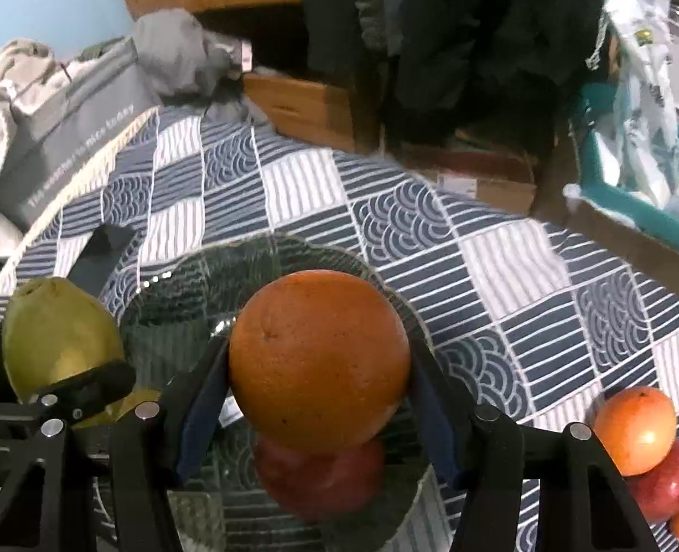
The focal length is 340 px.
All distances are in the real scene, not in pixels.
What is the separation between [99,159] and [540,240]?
54.1cm

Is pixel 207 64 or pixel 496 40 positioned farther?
pixel 207 64

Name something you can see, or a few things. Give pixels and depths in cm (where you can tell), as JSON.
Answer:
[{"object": "pear", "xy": [60, 339], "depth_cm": 10.7}, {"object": "orange-red fruit", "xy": [635, 430]}, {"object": "red apple", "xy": [668, 477]}]

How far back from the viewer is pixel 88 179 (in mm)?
366

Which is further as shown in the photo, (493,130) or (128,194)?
(493,130)

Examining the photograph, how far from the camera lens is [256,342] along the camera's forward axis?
9.6cm

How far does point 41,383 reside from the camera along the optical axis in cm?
9.8

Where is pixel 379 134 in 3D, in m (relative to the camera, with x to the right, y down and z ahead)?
(0.106, -0.355, 0.806)

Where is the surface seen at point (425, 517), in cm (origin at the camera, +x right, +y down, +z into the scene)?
(5.3, 14.1, 15.8)

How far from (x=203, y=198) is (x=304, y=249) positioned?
0.144 meters

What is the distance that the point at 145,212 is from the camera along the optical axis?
13.44 inches

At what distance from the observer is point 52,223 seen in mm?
333

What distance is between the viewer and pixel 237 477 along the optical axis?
0.200m

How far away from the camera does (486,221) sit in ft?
0.826

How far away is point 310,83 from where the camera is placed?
680 millimetres

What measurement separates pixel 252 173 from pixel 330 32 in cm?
31.8

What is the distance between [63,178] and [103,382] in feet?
1.470

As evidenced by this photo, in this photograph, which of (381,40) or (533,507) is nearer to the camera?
(533,507)
